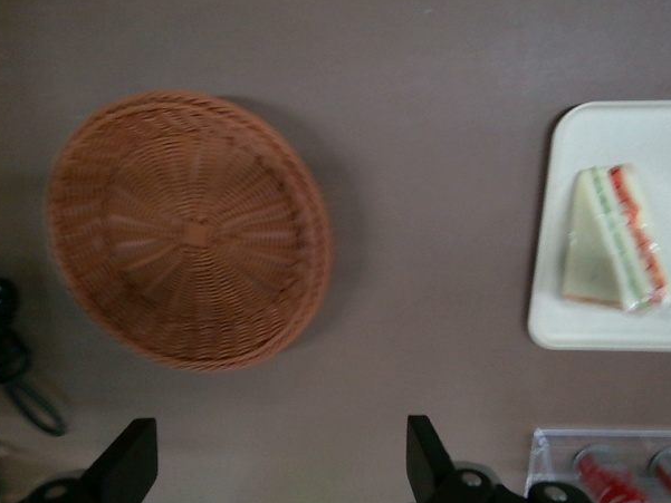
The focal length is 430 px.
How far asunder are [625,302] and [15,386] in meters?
0.72

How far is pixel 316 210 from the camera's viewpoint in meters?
0.41

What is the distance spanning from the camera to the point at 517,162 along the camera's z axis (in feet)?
1.43

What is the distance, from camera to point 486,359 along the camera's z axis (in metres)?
0.51

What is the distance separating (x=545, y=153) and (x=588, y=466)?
395 millimetres

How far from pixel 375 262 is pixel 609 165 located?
25.6 centimetres

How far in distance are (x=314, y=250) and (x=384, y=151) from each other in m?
0.12

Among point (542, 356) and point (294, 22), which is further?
point (542, 356)

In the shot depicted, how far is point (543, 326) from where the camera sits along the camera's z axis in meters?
0.49

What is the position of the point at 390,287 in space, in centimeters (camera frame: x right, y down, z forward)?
(6.2, 4.0, 49.0)

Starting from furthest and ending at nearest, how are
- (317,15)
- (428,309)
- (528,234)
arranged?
(428,309), (528,234), (317,15)

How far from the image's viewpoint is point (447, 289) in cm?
48.5

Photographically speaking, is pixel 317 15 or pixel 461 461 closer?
pixel 317 15

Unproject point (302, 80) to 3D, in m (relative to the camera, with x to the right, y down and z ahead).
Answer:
(-0.033, -0.169, 0.428)

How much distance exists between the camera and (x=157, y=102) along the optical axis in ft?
1.28

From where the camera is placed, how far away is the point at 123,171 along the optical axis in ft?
1.50

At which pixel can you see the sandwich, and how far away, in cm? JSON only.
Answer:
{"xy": [612, 242], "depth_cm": 41.5}

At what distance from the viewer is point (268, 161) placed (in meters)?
0.43

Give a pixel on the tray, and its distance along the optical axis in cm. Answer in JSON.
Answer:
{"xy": [610, 323], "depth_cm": 47.8}
